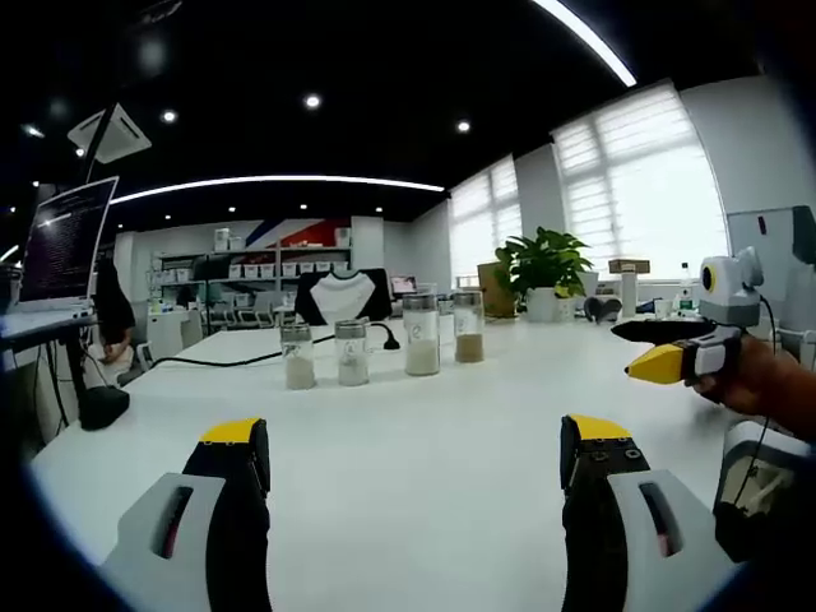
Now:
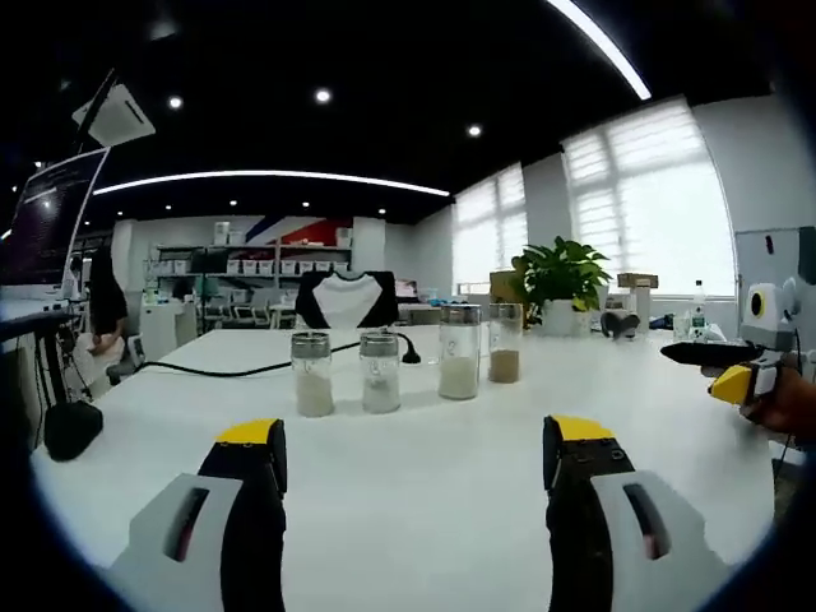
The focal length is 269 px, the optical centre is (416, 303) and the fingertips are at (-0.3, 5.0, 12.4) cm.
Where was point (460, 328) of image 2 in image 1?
[422, 314]
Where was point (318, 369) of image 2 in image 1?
[303, 352]
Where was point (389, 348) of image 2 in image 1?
[358, 332]
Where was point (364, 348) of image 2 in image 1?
[337, 333]
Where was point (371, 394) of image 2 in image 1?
[344, 371]
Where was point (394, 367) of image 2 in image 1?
[363, 348]
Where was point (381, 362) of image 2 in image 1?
[353, 344]
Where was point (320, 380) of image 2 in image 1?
[305, 362]
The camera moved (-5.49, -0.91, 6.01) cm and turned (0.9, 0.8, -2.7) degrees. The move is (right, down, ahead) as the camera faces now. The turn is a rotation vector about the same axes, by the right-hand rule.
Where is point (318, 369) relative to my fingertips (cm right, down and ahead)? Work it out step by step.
Same point in image 1: (303, 352)
Lens distortion: too large to triangulate
Depth: about 26.1 cm
Right of the camera: about -10.2 cm
Down from the camera: about 6.9 cm
Offset = (right, down, depth) - fingertips = (-10.2, 6.9, 26.1) - (-0.3, 5.0, 12.4) = (-9.9, 1.9, 13.7) cm
Would the fingertips close on that exact spot? no
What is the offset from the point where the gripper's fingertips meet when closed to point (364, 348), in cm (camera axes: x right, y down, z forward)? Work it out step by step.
Same point in image 1: (337, 333)
Lens distortion: small
With the camera's turn undone = (337, 333) rotated by (-0.9, -0.8, 2.7) degrees = (331, 334)
Disparity in x = 331 - 364 = -33 px
Pixels from centre = 331 - 416 = -85 px
Depth = (focal length * move right - pixels from centre * move ahead) / disparity = (269 * (-5.49) - (-85) * 6.01) / (-33) = (-1476.81 - (-510.85)) / (-33) = -965.96 / (-33) = 29.3 cm
Right of the camera: about -5.9 cm
Down from the camera: about 5.1 cm
Offset = (right, down, depth) - fingertips = (-5.9, 5.1, 29.3) - (-0.3, 5.0, 12.4) = (-5.6, 0.1, 16.9) cm
Would the fingertips close on that exact spot? no
